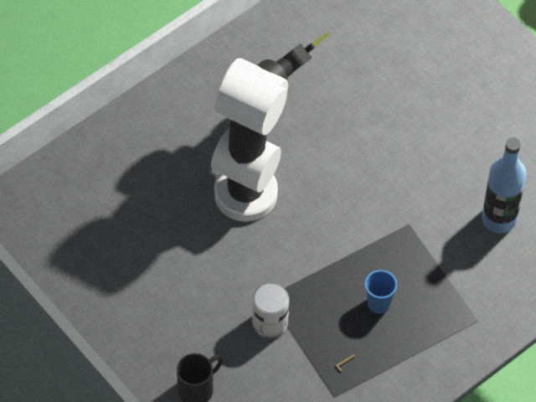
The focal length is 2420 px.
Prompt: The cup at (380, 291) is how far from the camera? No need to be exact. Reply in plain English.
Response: The depth at the cup at (380, 291) is 5.1 m.

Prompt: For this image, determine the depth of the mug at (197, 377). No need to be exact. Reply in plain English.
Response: The depth of the mug at (197, 377) is 5.0 m.

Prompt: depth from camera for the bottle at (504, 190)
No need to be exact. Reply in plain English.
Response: In camera coordinates, the bottle at (504, 190) has a depth of 5.0 m.

